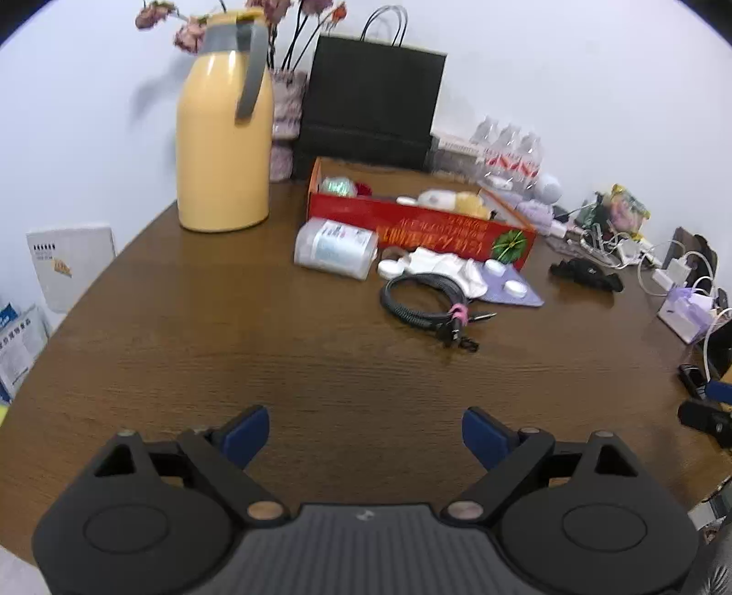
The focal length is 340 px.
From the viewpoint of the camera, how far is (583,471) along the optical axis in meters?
0.07

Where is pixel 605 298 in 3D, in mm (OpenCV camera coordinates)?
(414, -56, 484)

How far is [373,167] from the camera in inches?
22.51

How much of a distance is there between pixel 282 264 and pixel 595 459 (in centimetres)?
35.9

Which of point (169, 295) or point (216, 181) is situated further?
point (216, 181)

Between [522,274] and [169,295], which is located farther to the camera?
[522,274]

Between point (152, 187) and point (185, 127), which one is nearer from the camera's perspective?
point (185, 127)

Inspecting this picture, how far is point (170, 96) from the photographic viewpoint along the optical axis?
21.48 inches

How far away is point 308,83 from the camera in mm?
518

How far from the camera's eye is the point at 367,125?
1.877ft

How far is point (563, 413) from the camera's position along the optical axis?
0.866 feet

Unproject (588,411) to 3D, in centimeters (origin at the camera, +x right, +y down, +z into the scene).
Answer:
(21.1, 7.8, 26.9)

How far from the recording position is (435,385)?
0.885 feet

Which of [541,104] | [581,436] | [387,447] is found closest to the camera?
[387,447]

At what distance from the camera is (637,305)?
0.50m

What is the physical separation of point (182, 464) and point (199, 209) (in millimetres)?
403

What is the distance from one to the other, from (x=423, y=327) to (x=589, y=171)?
82.5 cm

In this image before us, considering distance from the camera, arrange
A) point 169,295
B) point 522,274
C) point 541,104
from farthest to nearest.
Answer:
point 541,104 > point 522,274 > point 169,295

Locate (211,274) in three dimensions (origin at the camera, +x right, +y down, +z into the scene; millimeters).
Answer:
(-168, -61, 339)

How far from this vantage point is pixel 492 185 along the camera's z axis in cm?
65.4

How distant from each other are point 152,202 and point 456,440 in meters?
0.88

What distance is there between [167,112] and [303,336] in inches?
28.04

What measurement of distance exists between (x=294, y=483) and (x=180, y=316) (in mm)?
190
